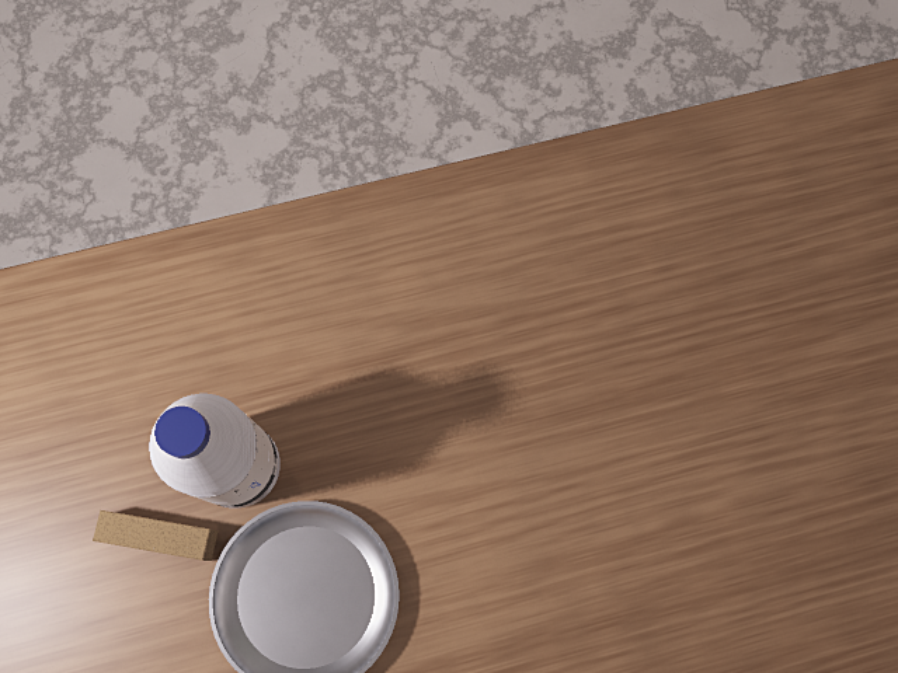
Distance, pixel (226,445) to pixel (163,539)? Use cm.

14.3 cm.

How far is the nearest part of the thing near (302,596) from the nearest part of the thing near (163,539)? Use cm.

0.7 cm.

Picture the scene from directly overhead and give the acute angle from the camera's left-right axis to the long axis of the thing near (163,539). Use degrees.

10°.

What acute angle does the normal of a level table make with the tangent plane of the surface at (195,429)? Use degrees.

90°.

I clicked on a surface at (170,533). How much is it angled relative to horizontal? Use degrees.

0°.

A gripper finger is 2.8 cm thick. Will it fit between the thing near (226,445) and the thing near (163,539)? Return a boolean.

False

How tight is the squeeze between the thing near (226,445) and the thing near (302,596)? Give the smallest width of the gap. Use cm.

1.1 cm.

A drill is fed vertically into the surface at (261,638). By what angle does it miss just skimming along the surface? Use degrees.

90°.

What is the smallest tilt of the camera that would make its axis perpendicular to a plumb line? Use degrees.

76°.

